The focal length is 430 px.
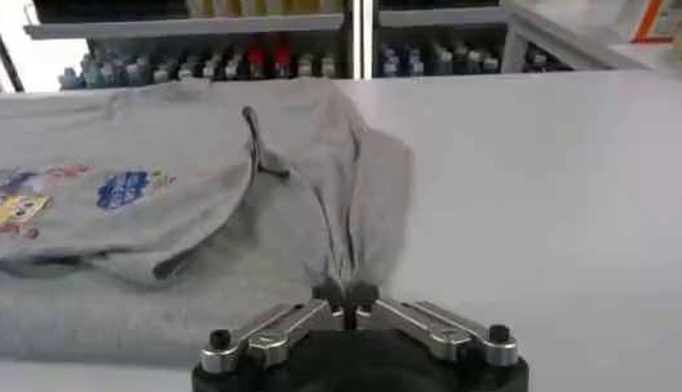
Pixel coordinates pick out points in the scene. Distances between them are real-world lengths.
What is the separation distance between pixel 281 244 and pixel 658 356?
20.2 cm

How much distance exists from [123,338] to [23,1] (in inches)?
55.05

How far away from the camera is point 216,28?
3.847 ft

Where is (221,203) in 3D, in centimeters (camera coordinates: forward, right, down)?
(29.5, -8.4, 0.5)

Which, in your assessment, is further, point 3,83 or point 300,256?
point 3,83

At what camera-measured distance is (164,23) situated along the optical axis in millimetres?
1152

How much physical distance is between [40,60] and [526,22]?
197.7cm

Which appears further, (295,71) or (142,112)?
(295,71)

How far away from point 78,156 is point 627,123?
50.8 cm

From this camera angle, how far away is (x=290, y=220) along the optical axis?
282 mm

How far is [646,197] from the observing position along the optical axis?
0.993 feet

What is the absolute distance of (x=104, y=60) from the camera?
1401 millimetres

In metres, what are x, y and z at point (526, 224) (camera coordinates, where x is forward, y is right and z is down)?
(0.280, 0.122, 0.019)

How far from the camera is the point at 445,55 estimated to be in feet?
4.08

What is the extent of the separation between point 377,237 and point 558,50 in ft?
2.38

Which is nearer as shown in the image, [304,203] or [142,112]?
[304,203]

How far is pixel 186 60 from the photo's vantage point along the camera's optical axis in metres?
1.35

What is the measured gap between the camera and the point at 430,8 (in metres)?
1.16

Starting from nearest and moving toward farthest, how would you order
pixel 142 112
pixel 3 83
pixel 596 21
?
1. pixel 142 112
2. pixel 596 21
3. pixel 3 83

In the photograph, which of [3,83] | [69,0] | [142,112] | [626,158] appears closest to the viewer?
[626,158]

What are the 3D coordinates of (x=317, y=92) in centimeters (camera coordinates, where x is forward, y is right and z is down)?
(47.7, -2.7, -11.5)

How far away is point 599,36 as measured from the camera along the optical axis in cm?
68.0

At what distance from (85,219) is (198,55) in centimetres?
121.6
